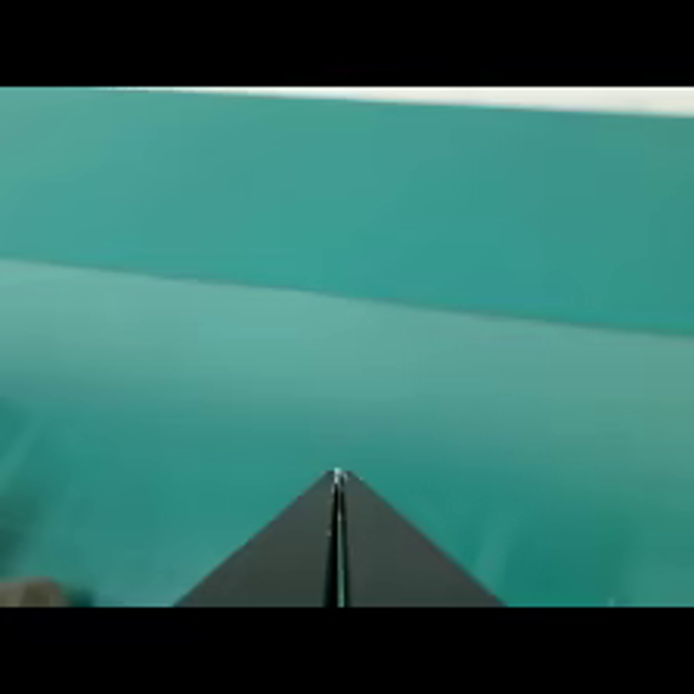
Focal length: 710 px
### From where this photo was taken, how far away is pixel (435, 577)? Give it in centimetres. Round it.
11 cm.

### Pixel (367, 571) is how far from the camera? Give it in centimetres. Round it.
12 cm.

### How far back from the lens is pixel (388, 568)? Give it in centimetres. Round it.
12 cm.

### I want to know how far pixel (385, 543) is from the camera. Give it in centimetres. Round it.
13 cm.

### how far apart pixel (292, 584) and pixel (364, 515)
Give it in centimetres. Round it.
3 cm.

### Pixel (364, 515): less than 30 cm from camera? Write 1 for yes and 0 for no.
1

